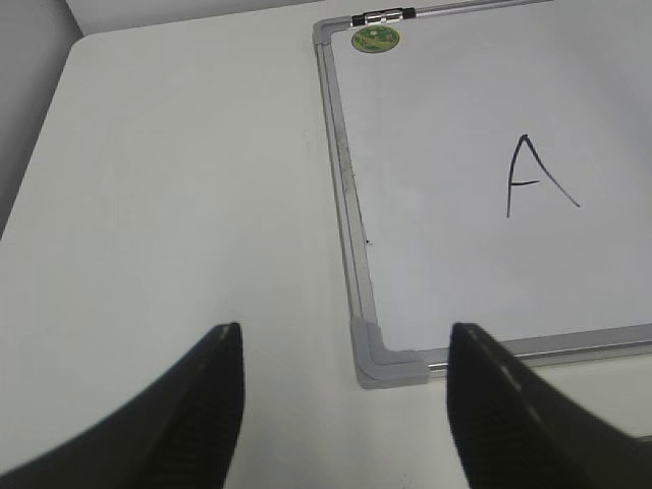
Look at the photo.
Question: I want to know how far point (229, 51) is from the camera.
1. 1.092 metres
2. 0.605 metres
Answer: 2. 0.605 metres

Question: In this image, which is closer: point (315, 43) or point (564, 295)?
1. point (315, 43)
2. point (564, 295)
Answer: 2. point (564, 295)

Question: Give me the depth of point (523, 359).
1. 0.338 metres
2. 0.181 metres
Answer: 1. 0.338 metres

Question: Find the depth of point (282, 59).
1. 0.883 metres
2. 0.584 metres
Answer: 2. 0.584 metres

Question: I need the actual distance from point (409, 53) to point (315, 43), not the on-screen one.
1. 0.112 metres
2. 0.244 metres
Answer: 1. 0.112 metres

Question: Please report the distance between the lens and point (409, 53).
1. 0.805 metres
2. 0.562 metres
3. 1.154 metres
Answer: 2. 0.562 metres

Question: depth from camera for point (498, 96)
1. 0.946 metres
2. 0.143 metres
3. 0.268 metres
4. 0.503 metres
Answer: 4. 0.503 metres

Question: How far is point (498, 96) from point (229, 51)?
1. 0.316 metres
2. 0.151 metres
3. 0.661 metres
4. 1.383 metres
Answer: 1. 0.316 metres

